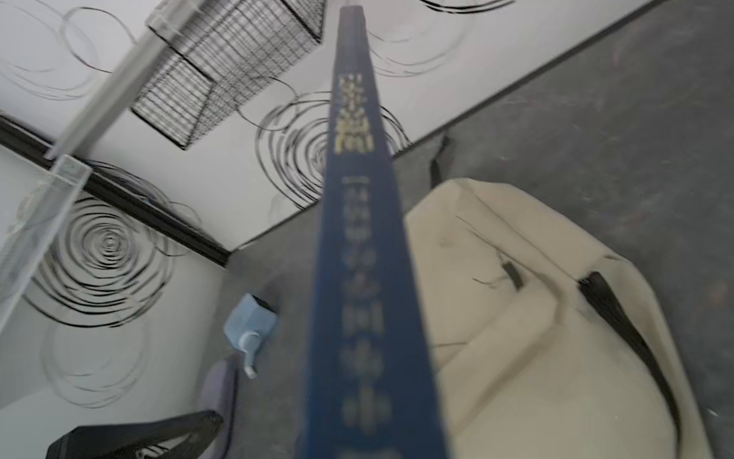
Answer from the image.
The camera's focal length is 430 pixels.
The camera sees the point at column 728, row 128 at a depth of 43.7 cm.
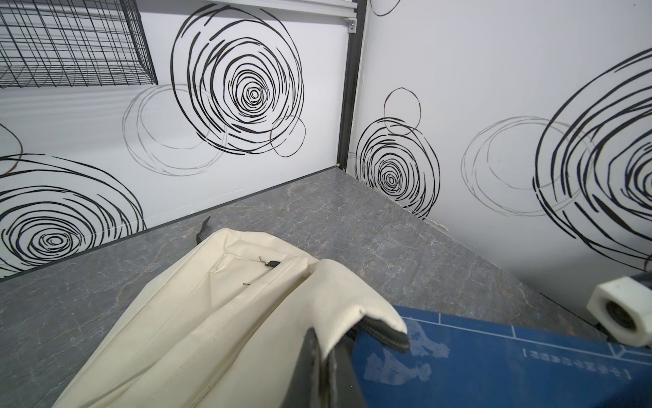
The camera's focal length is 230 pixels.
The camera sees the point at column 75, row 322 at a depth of 35.8 cm.
